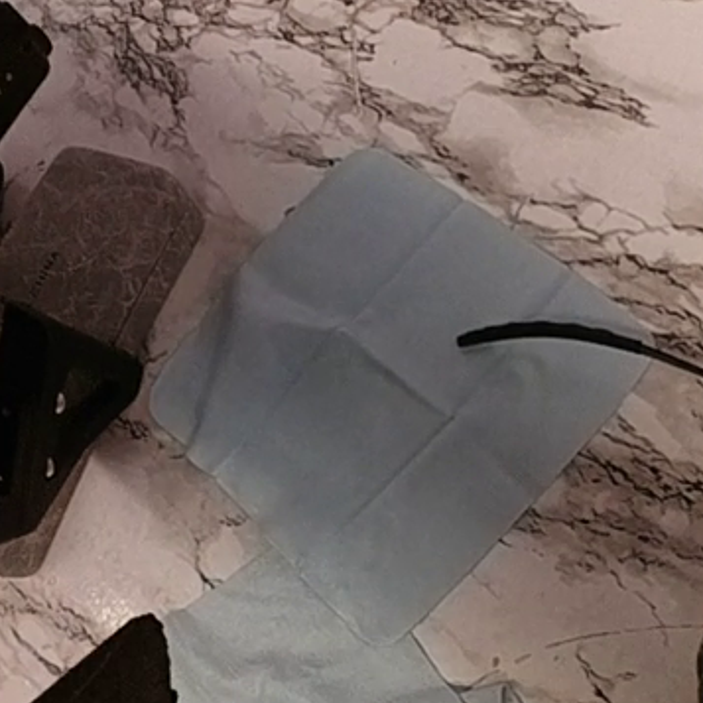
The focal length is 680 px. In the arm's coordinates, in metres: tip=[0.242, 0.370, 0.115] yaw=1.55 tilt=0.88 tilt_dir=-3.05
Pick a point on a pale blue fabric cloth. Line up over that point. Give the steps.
Pale blue fabric cloth: pixel (381, 449)
Where the gripper would land: (481, 631)
Gap right in the picture: about -0.031 m
Gap up in the picture: about 0.058 m
Picture right, in the arm's axes = (cos(yaw), sin(yaw)) = (cos(1.55), sin(1.55)) = (0.021, 1.000)
Picture up, in the arm's axes = (-sin(yaw), cos(yaw)) = (-1.000, 0.021)
Move = gap right * picture right + gap up * picture up = -0.031 * (0.021, 1.000) + 0.058 * (-1.000, 0.021) = (-0.059, -0.030) m
Target = tip + move = (0.242, 0.370) + (-0.059, -0.030) = (0.183, 0.340) m
Distance to move = sqrt((-0.059)^2 + (-0.030)^2) = 0.066 m
Lined up before the move (within 0.02 m)? 0.066 >= 0.02, so no
